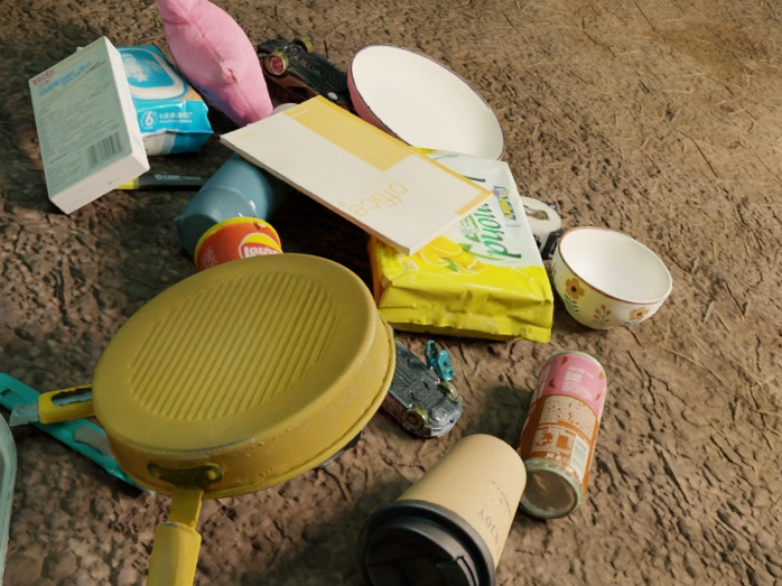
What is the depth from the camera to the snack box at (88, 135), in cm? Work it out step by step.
Edge pixels: (68, 56), (104, 194)
Real size across the line of sight ≈ 12.4 cm
Apparent size = √((104 - 68)² + (194 - 56)²) = 143 px
Focal length ≈ 1030 px
Depth = focal length × real size / apparent size = 1030 × 12.4 / 143 = 89.3 cm
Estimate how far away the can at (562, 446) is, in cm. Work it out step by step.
Edge pixels: (577, 351), (542, 518)
Real size across the line of sight ≈ 13.3 cm
Apparent size = √((577 - 542)² + (518 - 351)²) = 171 px
Depth = focal length × real size / apparent size = 1030 × 13.3 / 171 = 80.1 cm
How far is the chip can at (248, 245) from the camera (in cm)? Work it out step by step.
Edge pixels: (217, 222), (356, 443)
Real size across the line of sight ≈ 19.7 cm
Apparent size = √((356 - 217)² + (443 - 222)²) = 261 px
Depth = focal length × real size / apparent size = 1030 × 19.7 / 261 = 77.7 cm
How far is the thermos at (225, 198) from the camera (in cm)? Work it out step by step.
Edge pixels: (185, 252), (266, 172)
Real size across the line of sight ≈ 10.3 cm
Apparent size = √((266 - 185)² + (252 - 172)²) = 114 px
Depth = focal length × real size / apparent size = 1030 × 10.3 / 114 = 93.1 cm
